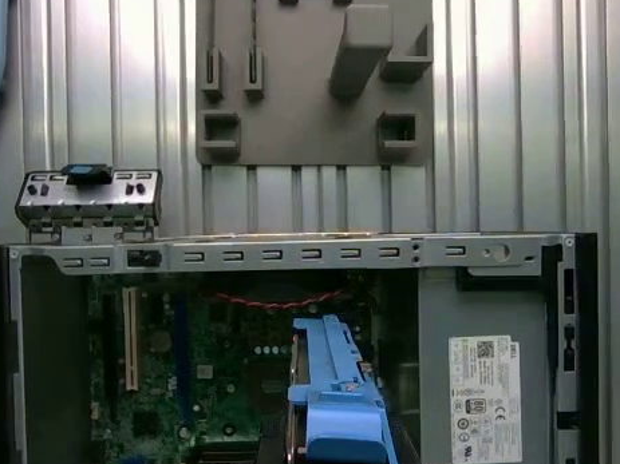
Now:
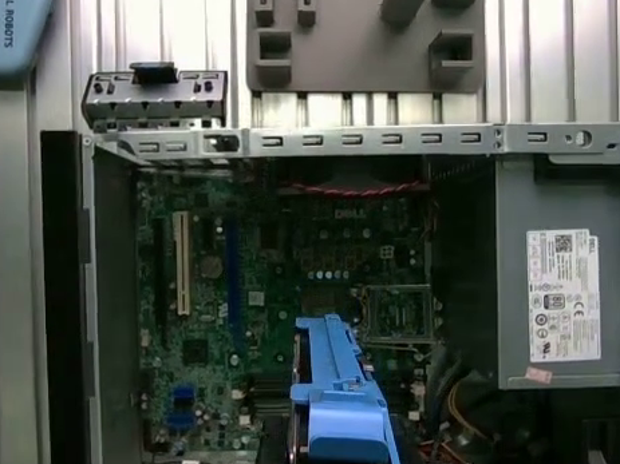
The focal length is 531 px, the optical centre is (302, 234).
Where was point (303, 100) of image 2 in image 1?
[253, 173]
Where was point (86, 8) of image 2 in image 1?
[38, 82]
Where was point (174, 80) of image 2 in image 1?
[108, 181]
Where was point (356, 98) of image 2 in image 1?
[305, 170]
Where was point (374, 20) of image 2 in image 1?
[322, 94]
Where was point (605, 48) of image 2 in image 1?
[553, 121]
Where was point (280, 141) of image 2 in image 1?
[201, 256]
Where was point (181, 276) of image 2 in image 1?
[129, 351]
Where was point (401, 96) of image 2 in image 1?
[349, 169]
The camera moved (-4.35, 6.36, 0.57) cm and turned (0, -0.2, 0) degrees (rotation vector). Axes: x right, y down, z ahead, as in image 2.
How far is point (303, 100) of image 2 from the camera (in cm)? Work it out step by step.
Match in image 1: (253, 173)
Lens distortion: small
With the camera's turn undone = (253, 173) rotated by (0, 0.2, 0) degrees = (255, 173)
Shift in y = 173 - 100 = 73 px
Pixels from centre = 173 - 234 = -61 px
Depth = (focal length * move down - pixels from centre * move ahead) / shift = (531 * 6.36 - (-61) * 0.57) / 73 = (3377.16 - (-34.77)) / 73 = 3411.93 / 73 = 46.7 cm
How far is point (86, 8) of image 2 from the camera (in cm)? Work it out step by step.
Match in image 1: (38, 82)
Lens distortion: small
With the camera's turn undone = (38, 82) rotated by (0, 0.2, 0) degrees = (40, 82)
Shift in y = 82 - 8 = 74 px
Pixels from centre = 82 - 234 = -152 px
Depth = (focal length * move down - pixels from centre * move ahead) / shift = (531 * 6.36 - (-152) * 0.57) / 74 = (3377.16 - (-86.64)) / 74 = 3463.8 / 74 = 46.8 cm
